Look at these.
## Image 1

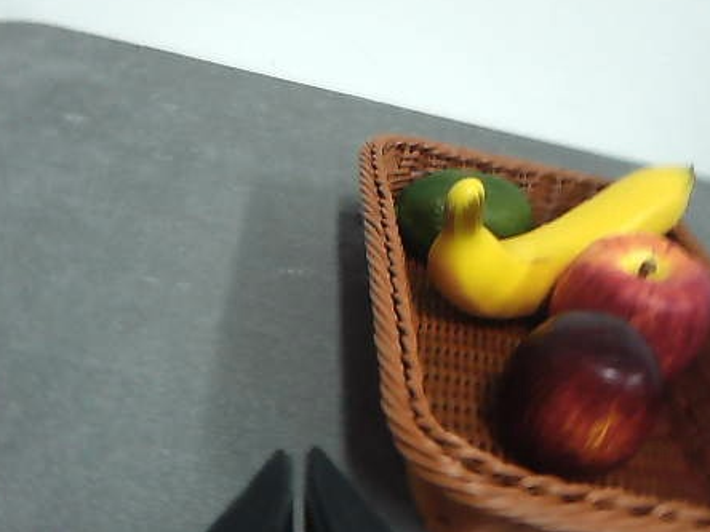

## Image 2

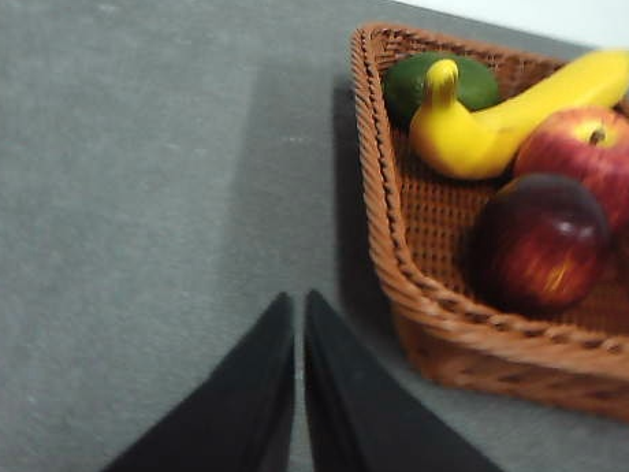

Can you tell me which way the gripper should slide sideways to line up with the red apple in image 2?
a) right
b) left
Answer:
a
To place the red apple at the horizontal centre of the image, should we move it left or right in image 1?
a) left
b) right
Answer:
a
